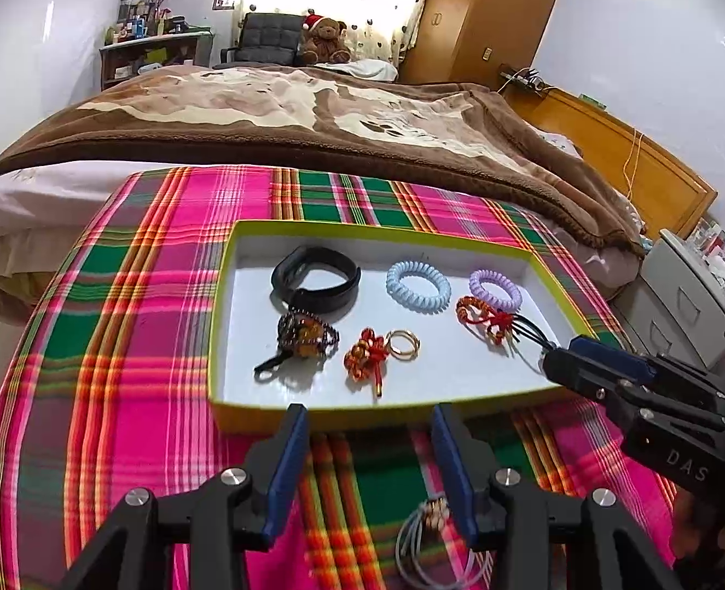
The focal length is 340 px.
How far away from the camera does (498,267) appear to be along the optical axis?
1.016 feet

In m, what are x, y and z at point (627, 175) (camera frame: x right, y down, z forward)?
(1.116, -0.544, 1.036)

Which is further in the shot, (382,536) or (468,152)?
(468,152)

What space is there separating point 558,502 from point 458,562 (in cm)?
10.1

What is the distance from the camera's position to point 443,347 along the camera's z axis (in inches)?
8.99

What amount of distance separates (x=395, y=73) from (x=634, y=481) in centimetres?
256.4

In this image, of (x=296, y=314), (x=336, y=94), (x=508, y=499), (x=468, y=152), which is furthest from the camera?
(x=336, y=94)

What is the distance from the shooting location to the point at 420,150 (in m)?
0.716

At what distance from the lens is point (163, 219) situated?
10.47 inches

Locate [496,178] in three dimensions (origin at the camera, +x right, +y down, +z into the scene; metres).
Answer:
(0.254, -0.228, 0.585)

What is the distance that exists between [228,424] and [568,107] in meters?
1.967

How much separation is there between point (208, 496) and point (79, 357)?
0.165m

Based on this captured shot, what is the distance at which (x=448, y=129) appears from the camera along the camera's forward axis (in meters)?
1.131

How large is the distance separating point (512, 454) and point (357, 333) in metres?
0.129

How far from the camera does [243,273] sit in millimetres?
238

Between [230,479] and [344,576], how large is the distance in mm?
94

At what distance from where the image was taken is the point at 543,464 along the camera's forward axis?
0.576 ft

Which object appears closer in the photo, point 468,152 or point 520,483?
point 520,483

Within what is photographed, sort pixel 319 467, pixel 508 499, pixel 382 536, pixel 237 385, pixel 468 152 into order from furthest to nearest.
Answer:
1. pixel 468 152
2. pixel 237 385
3. pixel 319 467
4. pixel 382 536
5. pixel 508 499

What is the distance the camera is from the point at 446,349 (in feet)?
0.748

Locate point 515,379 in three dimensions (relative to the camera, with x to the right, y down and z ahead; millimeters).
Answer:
(112, 60, 221)

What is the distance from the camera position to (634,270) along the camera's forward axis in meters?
0.744

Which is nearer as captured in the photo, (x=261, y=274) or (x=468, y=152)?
(x=261, y=274)
